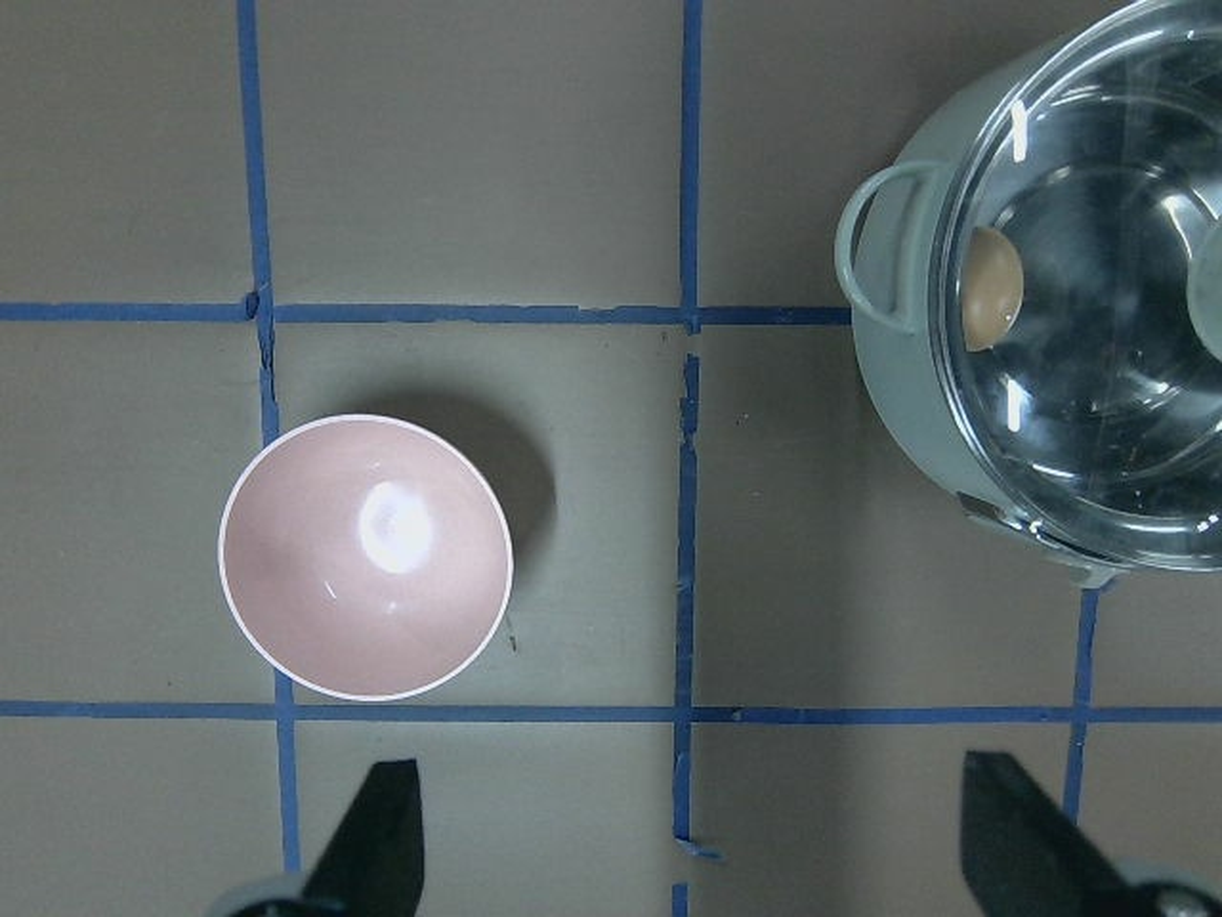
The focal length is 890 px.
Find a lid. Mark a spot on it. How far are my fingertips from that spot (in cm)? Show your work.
Where the fingertips would meet: at (684, 779), depth ≈ 16.0 cm
Lid: at (1075, 325), depth ≈ 46.6 cm
Ahead = object depth − fingertip depth = 46.6 − 16.0 = 30.6 cm
Right of the fingertips ≈ 23.0 cm
Down from the fingertips ≈ -12.9 cm
Distance = √(ahead² + right² + down²) = √(30.6² + 23.0² + (-12.9)²) = 40.4 cm
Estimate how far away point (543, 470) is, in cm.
51.1
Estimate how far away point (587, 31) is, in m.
0.47
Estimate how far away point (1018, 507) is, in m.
0.38
